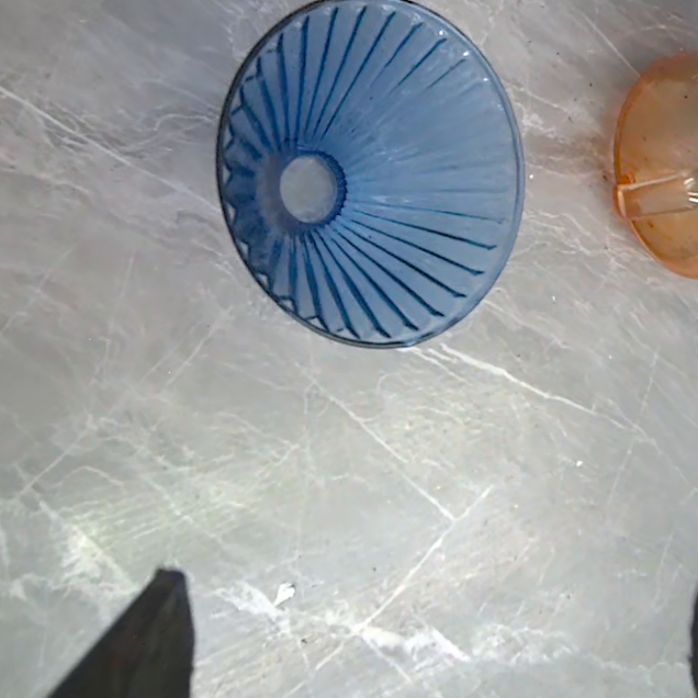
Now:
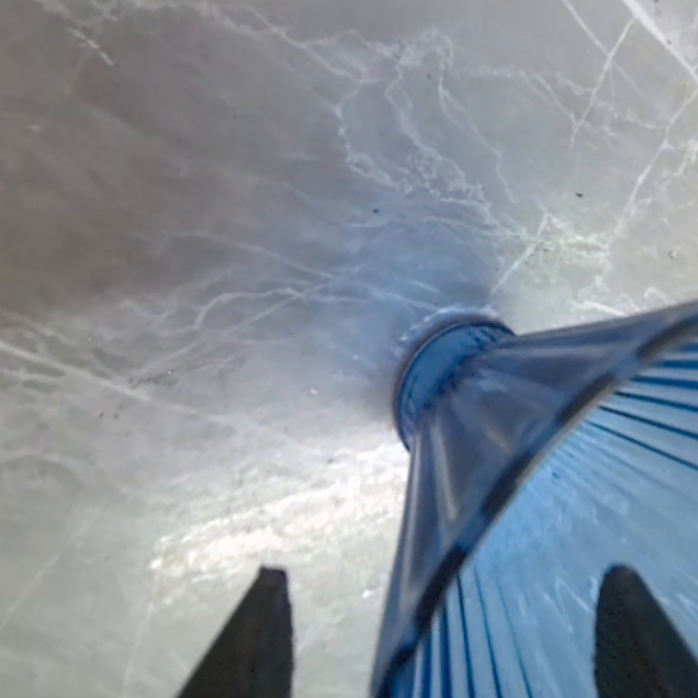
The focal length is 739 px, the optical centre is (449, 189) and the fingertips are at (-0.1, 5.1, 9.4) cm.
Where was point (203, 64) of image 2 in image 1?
[162, 1]
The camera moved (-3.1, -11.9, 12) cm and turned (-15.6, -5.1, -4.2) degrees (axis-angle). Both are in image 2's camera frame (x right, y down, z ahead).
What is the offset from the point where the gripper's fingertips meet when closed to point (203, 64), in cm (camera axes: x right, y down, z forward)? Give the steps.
Same point in image 1: (162, 1)
Lens distortion: small
With the camera's turn undone = (162, 1) rotated by (15.6, 5.1, 4.2) degrees = (230, -246)
Disparity in y = -246 - 64 = -310 px
Pixels from centre = -246 - 189 = -435 px
Depth = (focal length * move down - pixels from centre * move ahead) / disparity = (739 * (-11.9) - (-435) * 12) / (-310) = (-8794.1 - (-5220)) / (-310) = -3574.1 / (-310) = 11.5 cm
Right of the camera = (x - centre x) * depth / focal length = (203 - 449) * 11.5 / 739 = -3.8 cm
Down from the camera = (y - centre y) * depth / focal length = (64 - 189) * 11.5 / 739 = -1.9 cm
From the fingertips = (right, down, depth) - fingertips = (-3.8, -1.9, 11.5) - (-0.1, 5.1, 9.4) = (-3.7, -7.0, 2.1) cm
Between the fingers? no
